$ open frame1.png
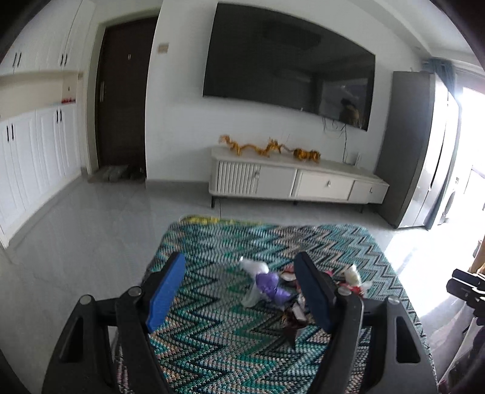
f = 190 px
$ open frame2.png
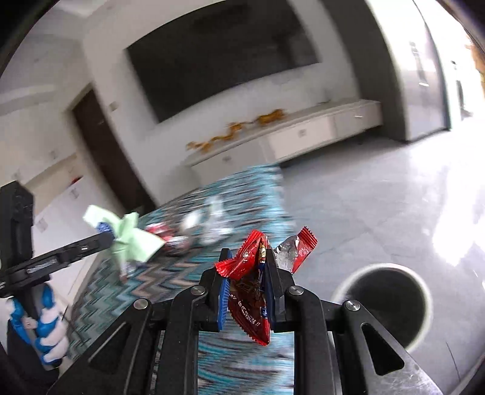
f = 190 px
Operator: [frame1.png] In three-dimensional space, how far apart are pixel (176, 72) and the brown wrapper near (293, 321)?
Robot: 1.60 m
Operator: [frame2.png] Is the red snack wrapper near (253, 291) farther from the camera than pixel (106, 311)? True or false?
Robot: False
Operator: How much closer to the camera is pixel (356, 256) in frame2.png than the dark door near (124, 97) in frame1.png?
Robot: 0.94 m
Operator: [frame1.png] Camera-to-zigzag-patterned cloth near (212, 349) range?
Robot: 0.20 m
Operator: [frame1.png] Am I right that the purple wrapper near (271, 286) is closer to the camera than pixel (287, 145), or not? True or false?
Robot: True
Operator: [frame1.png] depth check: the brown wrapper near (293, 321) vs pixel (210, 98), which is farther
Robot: Pixel (210, 98)
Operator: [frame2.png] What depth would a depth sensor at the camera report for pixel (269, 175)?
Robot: 0.48 m
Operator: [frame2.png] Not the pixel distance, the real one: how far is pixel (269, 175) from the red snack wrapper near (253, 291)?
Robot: 0.41 m
